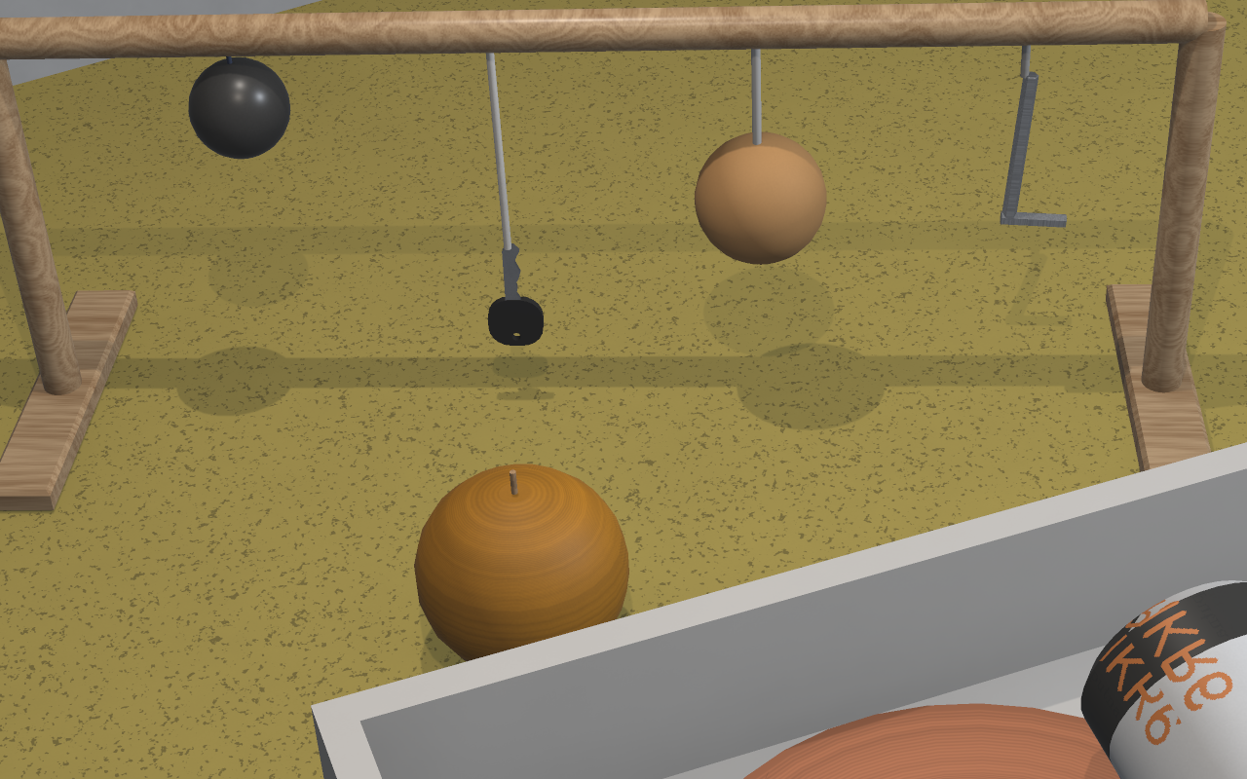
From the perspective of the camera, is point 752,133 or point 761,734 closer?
point 761,734

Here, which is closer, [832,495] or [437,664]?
[437,664]

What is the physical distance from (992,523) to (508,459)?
0.253 m

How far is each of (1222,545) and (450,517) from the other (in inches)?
11.85

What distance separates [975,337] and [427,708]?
1.292 ft

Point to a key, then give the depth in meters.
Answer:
(514, 309), 1.006 meters

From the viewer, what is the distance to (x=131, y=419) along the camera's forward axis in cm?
104.3

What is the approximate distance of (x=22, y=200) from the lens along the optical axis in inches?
38.52

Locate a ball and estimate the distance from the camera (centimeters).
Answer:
[239, 108], 93.2 centimeters

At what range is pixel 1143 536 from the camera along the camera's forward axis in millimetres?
858

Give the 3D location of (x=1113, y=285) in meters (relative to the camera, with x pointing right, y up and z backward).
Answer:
(0.234, 0.050, -1.072)

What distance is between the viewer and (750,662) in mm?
822

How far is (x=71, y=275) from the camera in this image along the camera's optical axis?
1.144 meters

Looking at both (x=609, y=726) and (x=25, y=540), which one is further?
(x=25, y=540)

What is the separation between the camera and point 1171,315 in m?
0.978

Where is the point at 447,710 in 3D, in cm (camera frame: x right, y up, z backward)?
(-6.1, -11.2, -78.2)

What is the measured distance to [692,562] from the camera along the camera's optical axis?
3.093 ft

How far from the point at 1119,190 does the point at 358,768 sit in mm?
584

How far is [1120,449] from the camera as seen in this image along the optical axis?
0.990 m
